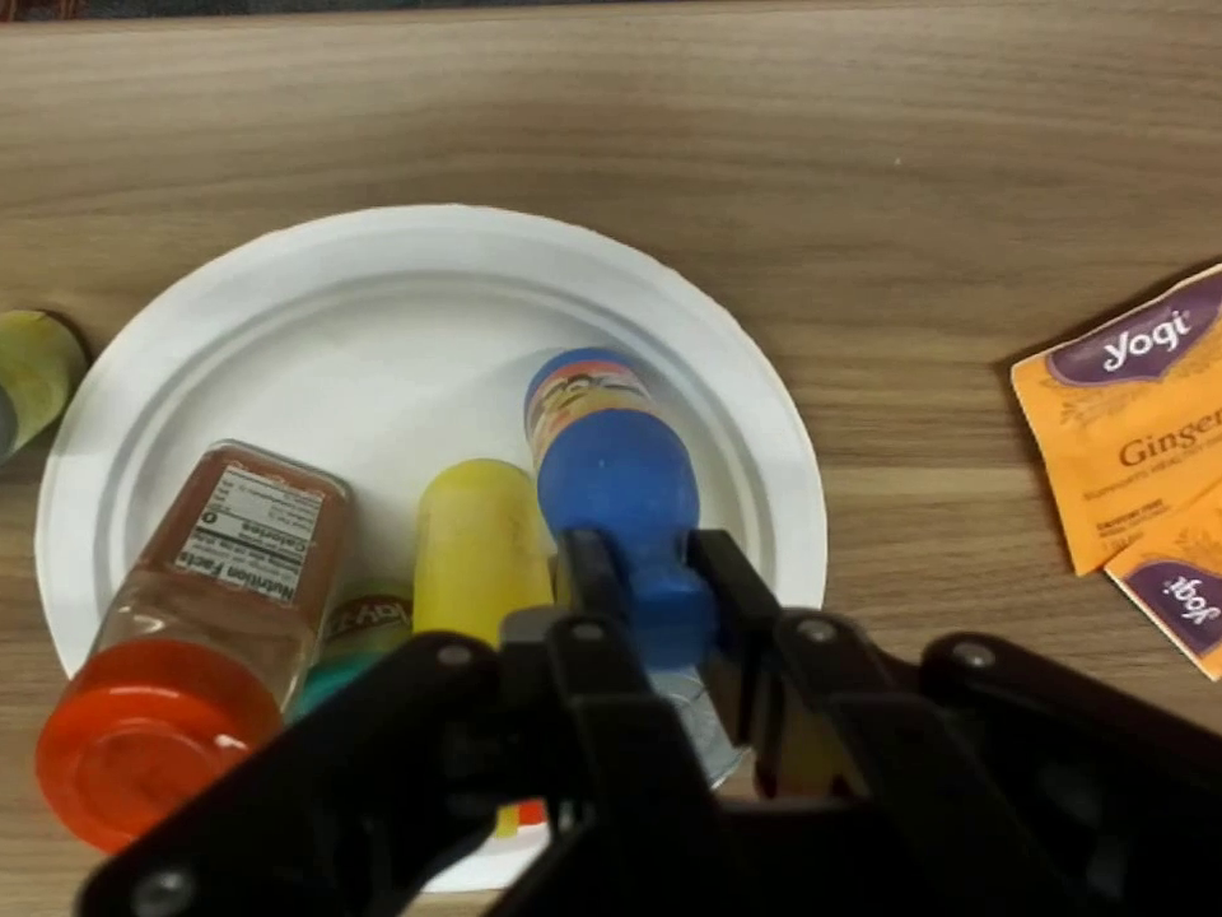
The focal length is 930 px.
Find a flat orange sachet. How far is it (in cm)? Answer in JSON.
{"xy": [1144, 438], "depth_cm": 25.8}
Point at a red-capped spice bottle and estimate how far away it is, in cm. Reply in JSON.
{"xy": [255, 527], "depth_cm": 22.3}
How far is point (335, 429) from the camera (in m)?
0.258
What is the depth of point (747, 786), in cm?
31.2
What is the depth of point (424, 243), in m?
0.218
